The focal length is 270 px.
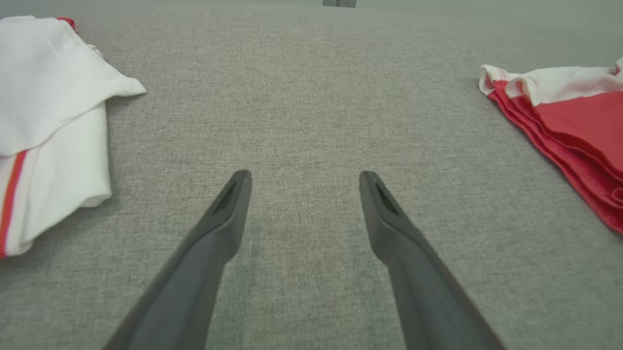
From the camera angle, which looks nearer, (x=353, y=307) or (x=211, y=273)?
(x=211, y=273)

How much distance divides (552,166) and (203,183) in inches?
8.21

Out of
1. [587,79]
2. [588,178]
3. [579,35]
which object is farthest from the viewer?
[579,35]

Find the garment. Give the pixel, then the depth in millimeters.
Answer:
(595, 124), 178 millimeters

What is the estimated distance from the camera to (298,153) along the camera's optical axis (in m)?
0.15

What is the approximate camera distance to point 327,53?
21.9 cm

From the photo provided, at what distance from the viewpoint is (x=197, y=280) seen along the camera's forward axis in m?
0.07

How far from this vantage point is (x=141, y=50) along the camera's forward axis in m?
0.19

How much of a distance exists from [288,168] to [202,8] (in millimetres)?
224

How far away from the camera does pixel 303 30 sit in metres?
0.24

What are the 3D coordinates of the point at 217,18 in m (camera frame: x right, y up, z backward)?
(-0.089, 0.150, -0.245)

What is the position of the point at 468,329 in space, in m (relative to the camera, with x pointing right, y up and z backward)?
(0.032, -0.031, -0.056)

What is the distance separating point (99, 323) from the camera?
0.308 ft

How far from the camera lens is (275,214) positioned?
0.418ft

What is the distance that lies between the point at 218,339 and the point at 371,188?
3.09 inches

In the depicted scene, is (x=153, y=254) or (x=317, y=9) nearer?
(x=153, y=254)

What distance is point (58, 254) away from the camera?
104 millimetres

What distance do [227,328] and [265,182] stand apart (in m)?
0.07
